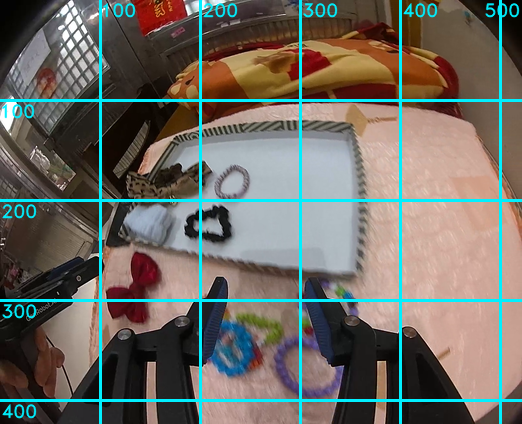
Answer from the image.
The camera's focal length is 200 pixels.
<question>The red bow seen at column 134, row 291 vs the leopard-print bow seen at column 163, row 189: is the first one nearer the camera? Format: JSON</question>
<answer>{"result": true}</answer>
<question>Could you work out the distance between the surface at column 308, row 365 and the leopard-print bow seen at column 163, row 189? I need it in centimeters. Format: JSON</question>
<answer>{"result_cm": 29.8}</answer>
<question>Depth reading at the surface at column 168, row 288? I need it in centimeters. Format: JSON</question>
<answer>{"result_cm": 23.0}</answer>
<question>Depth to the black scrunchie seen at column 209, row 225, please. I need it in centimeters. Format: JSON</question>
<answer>{"result_cm": 25.6}</answer>
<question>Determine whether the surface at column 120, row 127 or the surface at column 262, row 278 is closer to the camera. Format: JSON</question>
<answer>{"result": "surface at column 262, row 278"}</answer>
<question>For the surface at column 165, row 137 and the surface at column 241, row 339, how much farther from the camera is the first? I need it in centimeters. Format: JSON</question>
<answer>{"result_cm": 26.1}</answer>
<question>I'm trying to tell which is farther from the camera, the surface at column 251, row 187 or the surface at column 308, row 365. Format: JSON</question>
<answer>{"result": "surface at column 251, row 187"}</answer>
